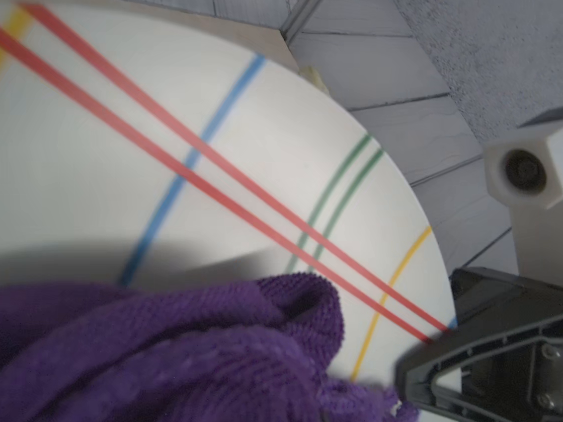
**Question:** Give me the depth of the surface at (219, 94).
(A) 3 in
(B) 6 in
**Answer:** A

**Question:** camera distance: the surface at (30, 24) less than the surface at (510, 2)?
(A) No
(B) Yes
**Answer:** B

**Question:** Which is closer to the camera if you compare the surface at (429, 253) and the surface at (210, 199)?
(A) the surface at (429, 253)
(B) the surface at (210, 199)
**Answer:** B

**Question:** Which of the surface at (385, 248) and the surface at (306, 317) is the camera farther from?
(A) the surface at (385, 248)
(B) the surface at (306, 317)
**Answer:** A

